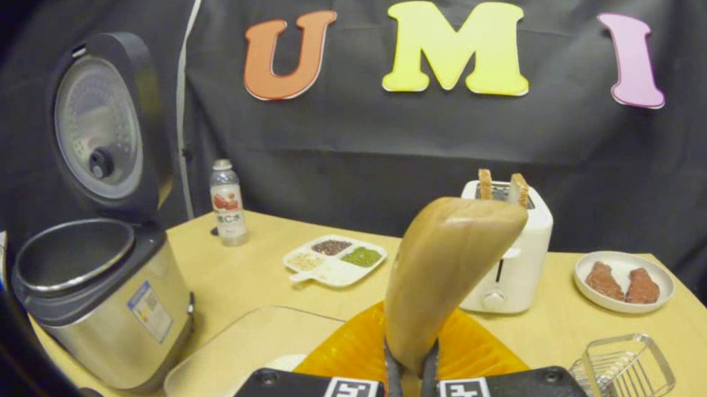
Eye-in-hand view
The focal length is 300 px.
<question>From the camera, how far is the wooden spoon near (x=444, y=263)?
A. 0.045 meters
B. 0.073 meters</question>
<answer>B. 0.073 meters</answer>
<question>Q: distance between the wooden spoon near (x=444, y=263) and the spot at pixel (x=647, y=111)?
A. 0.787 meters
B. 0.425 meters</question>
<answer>A. 0.787 meters</answer>
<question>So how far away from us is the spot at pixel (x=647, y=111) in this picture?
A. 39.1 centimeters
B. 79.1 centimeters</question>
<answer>A. 39.1 centimeters</answer>
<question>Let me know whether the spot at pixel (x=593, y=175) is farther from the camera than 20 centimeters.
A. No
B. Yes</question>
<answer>B. Yes</answer>
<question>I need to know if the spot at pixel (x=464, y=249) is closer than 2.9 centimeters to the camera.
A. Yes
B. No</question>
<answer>B. No</answer>
